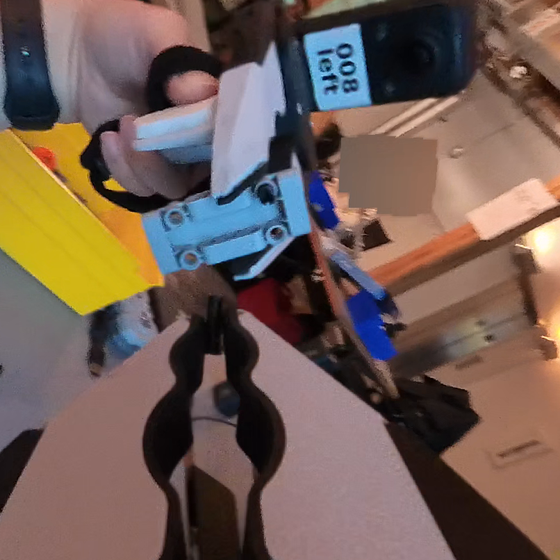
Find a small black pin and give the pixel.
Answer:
(215,313)

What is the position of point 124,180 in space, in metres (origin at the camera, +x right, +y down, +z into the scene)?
(-0.081, -0.047, 0.287)

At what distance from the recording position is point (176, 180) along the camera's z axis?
28.1 cm

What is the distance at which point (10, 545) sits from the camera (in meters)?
0.066

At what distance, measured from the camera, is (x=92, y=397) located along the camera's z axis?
98 millimetres

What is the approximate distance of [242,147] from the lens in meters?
0.200

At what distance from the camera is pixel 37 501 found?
0.074 metres

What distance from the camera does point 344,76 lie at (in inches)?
12.28

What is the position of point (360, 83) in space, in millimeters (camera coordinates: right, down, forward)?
(37, -96, 312)

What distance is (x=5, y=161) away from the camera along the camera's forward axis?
46.1cm

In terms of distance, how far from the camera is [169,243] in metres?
0.197
